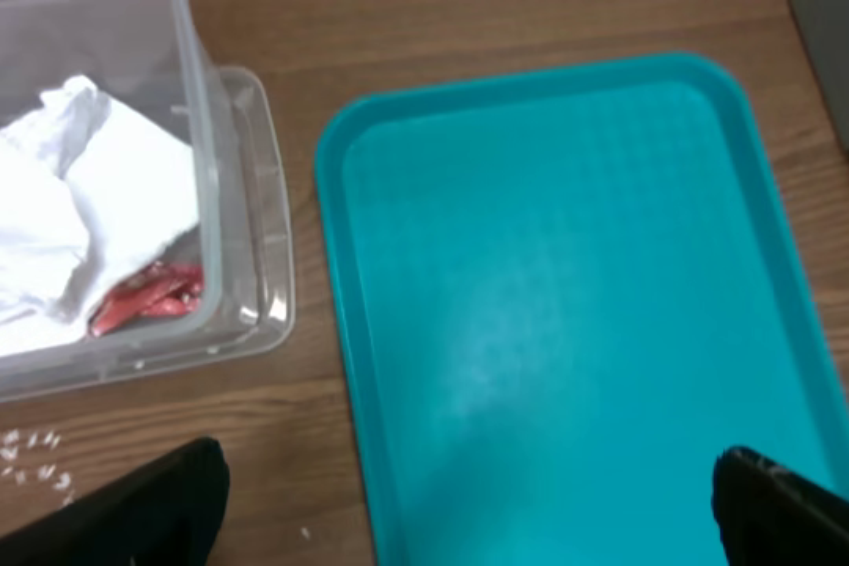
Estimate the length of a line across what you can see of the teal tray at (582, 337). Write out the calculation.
True size: about 30.2 cm
Edge pixels: (345, 360), (807, 290)
Size in pixels = sqrt((807 - 345)^2 + (360 - 290)^2) = 467 px
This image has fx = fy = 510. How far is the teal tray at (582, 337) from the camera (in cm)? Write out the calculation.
Distance = focal length * true size / size in pixels = 510 * 30.2 / 467 = 33.0 cm
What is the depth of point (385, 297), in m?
0.320
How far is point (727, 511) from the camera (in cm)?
9.1
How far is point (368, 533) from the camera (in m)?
0.296
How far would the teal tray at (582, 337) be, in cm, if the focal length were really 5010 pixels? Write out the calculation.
Distance = focal length * true size / size in pixels = 5010 * 30.2 / 467 = 324.0 cm
